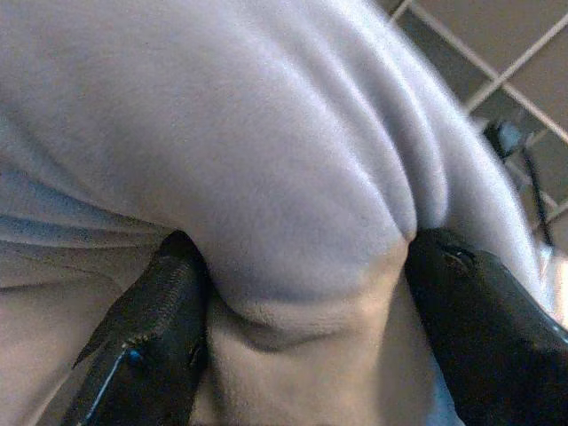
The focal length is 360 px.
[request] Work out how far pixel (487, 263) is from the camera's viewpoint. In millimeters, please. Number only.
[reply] 75
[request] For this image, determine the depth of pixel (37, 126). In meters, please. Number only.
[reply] 0.067
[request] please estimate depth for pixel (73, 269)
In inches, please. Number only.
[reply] 4.1
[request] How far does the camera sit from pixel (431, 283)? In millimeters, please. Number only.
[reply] 85
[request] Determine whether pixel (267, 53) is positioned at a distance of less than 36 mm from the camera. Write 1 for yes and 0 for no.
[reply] 0
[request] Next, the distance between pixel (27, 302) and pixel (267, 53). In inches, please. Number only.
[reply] 3.7
